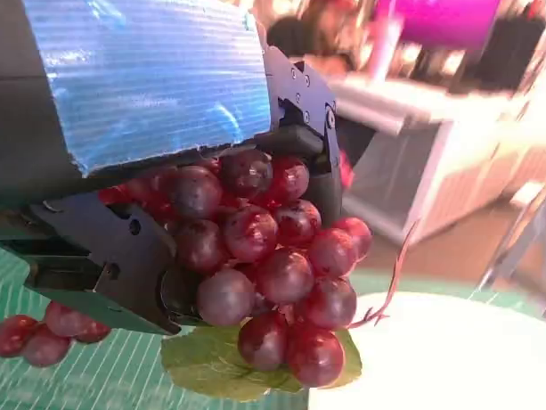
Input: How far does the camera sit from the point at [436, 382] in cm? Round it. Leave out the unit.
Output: 28
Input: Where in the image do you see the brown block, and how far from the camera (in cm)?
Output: Not in the image.
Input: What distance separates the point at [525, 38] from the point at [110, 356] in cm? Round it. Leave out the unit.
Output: 192
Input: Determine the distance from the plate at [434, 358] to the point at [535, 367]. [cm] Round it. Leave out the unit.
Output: 8
